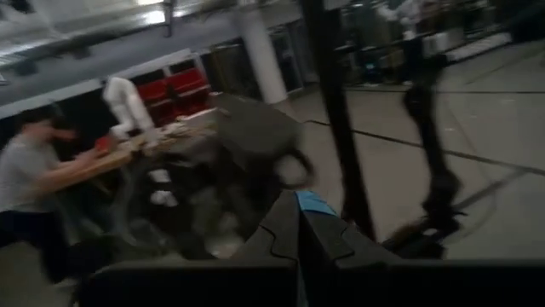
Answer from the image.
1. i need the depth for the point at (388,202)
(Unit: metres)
2.252 metres.
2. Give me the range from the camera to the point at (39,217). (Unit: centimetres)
227.0 centimetres.
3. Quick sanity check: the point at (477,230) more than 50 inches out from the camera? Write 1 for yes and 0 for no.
1
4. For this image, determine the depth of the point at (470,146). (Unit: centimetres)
252.0 centimetres.
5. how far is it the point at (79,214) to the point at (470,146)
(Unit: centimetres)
358.8 centimetres.
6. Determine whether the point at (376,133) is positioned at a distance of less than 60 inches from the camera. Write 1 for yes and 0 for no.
0
